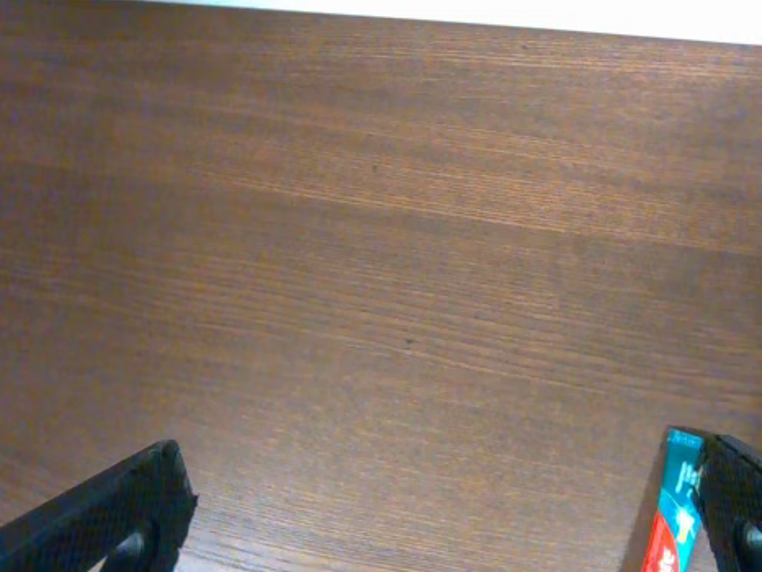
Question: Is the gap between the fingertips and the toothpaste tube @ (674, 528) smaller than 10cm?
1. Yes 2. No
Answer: 2

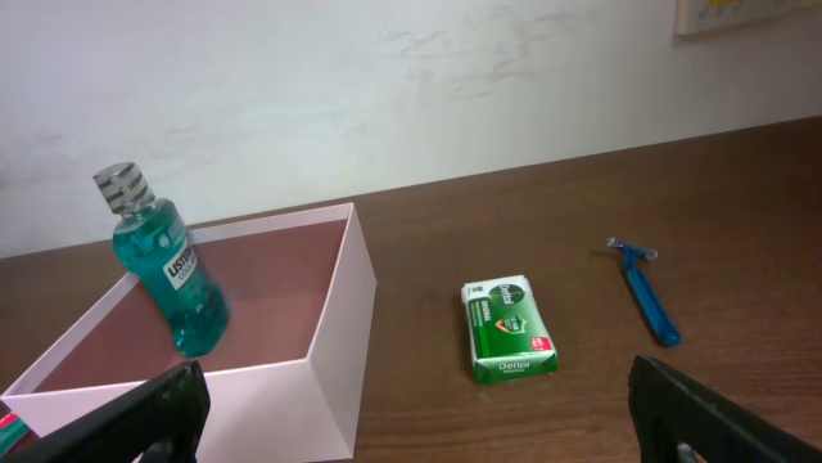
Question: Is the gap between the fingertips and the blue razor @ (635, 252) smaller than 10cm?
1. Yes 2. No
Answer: 2

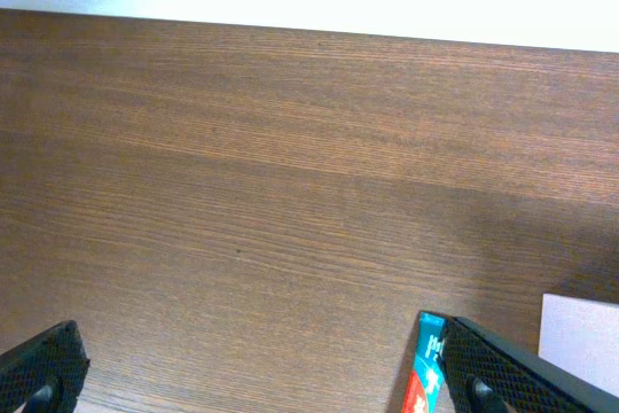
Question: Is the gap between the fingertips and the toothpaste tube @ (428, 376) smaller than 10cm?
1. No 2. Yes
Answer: 1

